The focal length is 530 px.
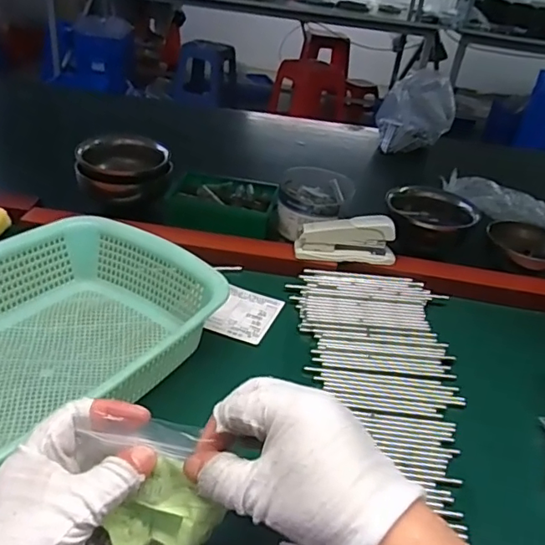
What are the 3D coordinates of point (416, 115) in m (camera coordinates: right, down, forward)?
(0.278, -0.302, 1.026)

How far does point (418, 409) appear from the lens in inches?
19.57

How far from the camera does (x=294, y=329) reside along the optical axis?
1.902ft

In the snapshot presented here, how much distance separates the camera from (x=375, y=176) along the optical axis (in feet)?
3.87

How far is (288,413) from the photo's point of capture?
28.0cm

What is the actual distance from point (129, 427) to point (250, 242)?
1.356ft

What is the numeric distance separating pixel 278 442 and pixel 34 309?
37.3 centimetres

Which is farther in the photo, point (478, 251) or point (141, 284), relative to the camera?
point (478, 251)

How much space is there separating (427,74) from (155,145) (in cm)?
53.4

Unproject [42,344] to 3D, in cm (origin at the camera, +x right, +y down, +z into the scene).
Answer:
(-22.3, 7.0, 51.5)

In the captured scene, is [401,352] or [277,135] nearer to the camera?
[401,352]

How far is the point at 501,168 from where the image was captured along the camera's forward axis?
1.05m

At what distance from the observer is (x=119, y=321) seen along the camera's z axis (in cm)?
55.2

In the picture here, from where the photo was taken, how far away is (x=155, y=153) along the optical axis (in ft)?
2.55

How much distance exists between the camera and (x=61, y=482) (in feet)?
0.92

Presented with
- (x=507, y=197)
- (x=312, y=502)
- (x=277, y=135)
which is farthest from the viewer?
(x=277, y=135)

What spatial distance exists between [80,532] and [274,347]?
0.31 meters

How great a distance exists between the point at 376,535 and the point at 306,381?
27.4 centimetres

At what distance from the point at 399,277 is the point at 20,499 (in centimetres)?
49.8

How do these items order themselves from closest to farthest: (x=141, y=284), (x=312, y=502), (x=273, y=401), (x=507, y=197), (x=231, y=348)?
(x=312, y=502)
(x=273, y=401)
(x=231, y=348)
(x=141, y=284)
(x=507, y=197)

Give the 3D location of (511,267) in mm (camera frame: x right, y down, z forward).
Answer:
(314, -6, 700)

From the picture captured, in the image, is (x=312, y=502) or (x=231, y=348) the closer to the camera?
(x=312, y=502)

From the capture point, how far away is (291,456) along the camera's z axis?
268mm
